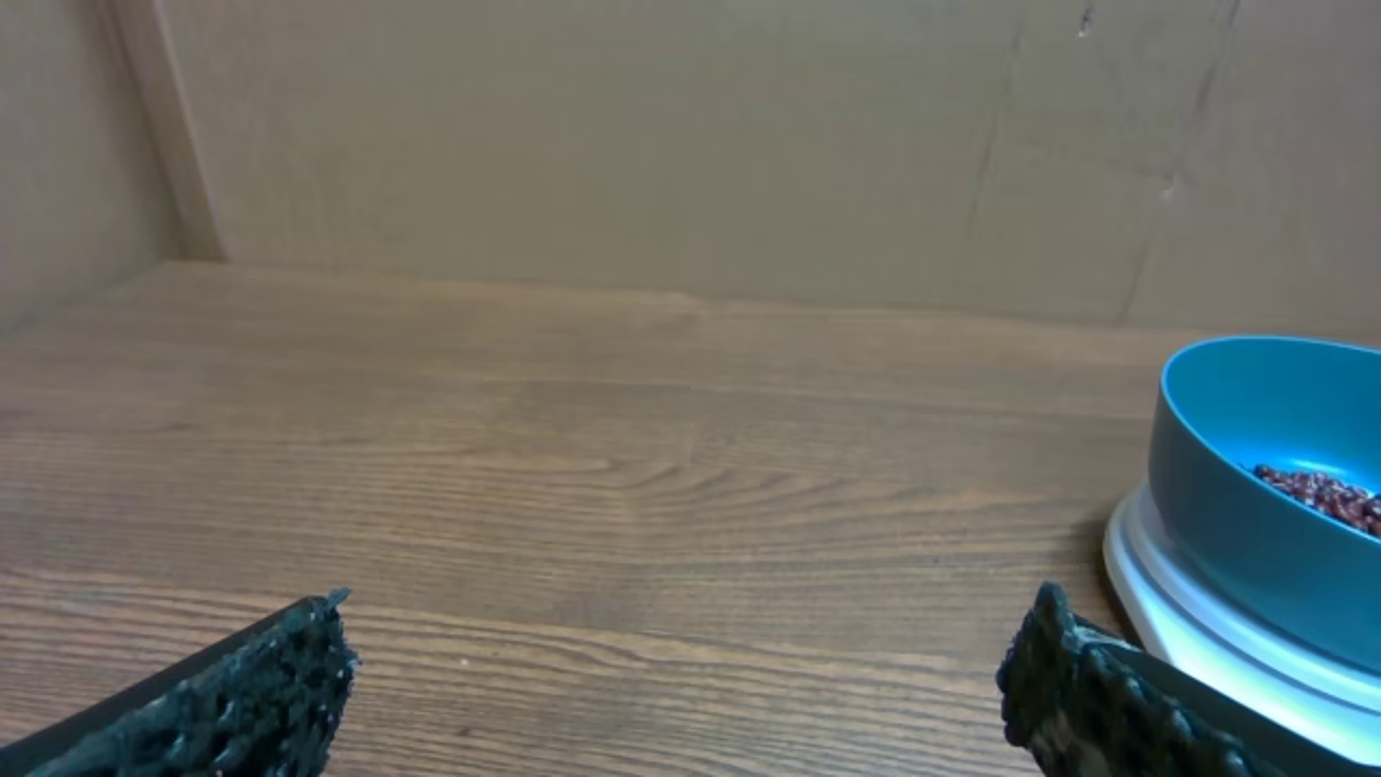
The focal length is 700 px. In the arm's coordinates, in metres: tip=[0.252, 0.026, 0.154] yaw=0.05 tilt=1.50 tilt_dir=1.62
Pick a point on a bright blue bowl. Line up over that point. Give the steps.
Bright blue bowl: at (1267, 398)
Going straight down, the gripper lands: below the picture
Gap right in the picture: about 0.284 m
Gap up in the picture: about 0.224 m
Picture right, in the arm's axes = (cos(yaw), sin(yaw)) = (cos(0.05), sin(0.05)) = (0.999, 0.050)
Picture up, in the arm's axes = (-sin(yaw), cos(yaw)) = (-0.050, 0.999)
Move = gap right * picture right + gap up * picture up = 0.284 * (0.999, 0.050) + 0.224 * (-0.050, 0.999) = (0.273, 0.238) m
Target = tip + move = (0.252, 0.026) + (0.273, 0.238) = (0.525, 0.264) m
Length of the move = sqrt(0.273^2 + 0.238^2) = 0.362 m
Lined up to begin with (within 0.02 m)? 0.362 >= 0.02, so no
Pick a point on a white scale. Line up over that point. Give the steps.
White scale: at (1317, 693)
Going straight down, the gripper lands: below the picture
Gap right in the picture: about 0.234 m
Gap up in the picture: about 0.098 m
Picture right, in the arm's axes = (cos(yaw), sin(yaw)) = (cos(0.05), sin(0.05)) = (0.999, 0.050)
Picture up, in the arm's axes = (-sin(yaw), cos(yaw)) = (-0.050, 0.999)
Move = gap right * picture right + gap up * picture up = 0.234 * (0.999, 0.050) + 0.098 * (-0.050, 0.999) = (0.229, 0.110) m
Target = tip + move = (0.252, 0.026) + (0.229, 0.110) = (0.481, 0.136) m
Length of the move = sqrt(0.229^2 + 0.110^2) = 0.254 m
Lined up to begin with (within 0.02 m)? 0.254 >= 0.02, so no
